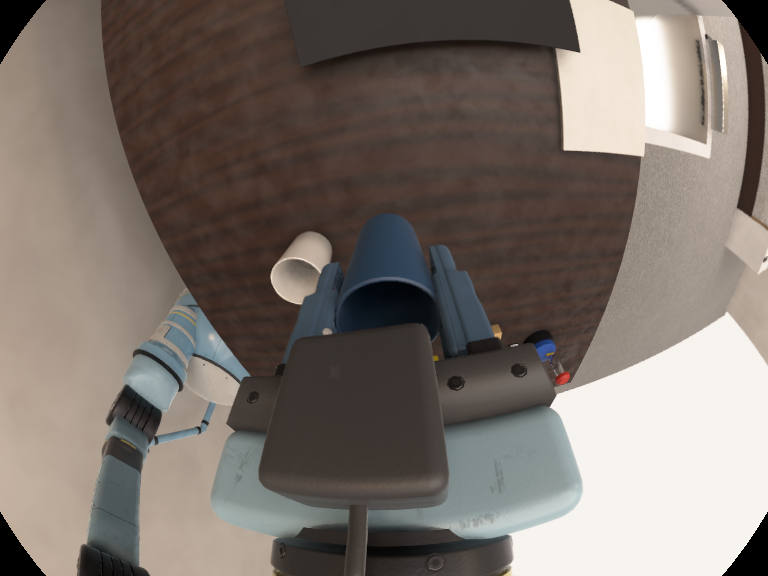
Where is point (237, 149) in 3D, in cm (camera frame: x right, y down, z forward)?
(-22.4, -21.2, 32.9)

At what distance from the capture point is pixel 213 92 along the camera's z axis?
0.269 meters

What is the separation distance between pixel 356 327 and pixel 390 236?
5.3 centimetres

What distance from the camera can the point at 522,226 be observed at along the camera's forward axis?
1.339ft

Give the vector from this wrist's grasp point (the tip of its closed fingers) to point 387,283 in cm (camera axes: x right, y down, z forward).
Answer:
(0.0, 0.5, 2.8)

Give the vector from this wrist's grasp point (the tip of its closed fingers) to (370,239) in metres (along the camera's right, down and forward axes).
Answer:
(-0.010, -0.019, -0.010)

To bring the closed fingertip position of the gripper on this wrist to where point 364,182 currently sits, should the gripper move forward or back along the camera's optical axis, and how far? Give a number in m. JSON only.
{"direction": "forward", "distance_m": 0.213}

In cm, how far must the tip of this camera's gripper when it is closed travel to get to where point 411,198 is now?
26.4

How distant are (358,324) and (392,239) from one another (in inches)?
1.97

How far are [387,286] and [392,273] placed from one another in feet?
0.235

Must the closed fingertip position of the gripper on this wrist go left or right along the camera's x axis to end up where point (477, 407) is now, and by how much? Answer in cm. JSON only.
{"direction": "right", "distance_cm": 2.1}

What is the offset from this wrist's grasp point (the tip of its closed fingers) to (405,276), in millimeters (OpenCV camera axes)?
(7, 4, -47)

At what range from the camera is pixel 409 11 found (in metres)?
0.192

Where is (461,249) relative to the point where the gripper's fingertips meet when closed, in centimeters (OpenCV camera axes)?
(12.9, -5.7, 27.9)

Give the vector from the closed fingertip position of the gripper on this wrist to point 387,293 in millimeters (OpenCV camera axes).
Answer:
(0, 12, 20)

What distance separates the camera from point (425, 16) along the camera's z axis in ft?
0.641

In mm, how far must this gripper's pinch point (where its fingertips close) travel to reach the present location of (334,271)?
32

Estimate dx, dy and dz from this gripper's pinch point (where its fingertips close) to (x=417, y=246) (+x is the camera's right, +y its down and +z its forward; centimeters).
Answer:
(1.7, -1.6, -0.5)

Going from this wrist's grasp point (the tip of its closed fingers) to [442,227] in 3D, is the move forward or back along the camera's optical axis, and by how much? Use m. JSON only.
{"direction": "forward", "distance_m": 0.256}

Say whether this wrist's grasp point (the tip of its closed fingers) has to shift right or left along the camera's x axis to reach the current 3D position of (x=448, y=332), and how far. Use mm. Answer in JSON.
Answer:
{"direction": "right", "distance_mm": 21}
